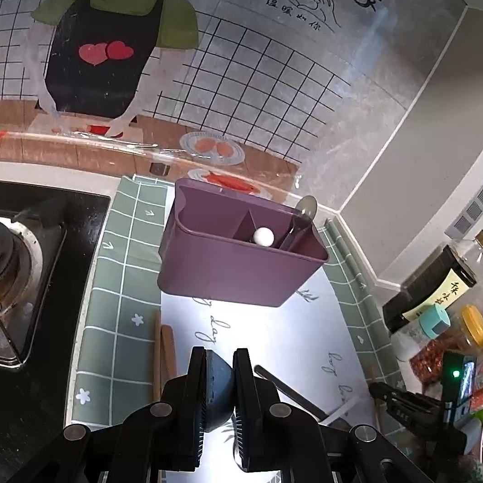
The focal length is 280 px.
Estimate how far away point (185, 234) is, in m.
0.259
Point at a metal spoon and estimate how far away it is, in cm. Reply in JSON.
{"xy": [307, 207], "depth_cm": 35.1}
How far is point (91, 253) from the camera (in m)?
0.320
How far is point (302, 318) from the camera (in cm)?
39.5
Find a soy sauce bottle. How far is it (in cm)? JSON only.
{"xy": [448, 277], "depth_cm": 35.7}
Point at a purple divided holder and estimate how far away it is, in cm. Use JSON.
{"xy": [210, 258], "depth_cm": 28.8}
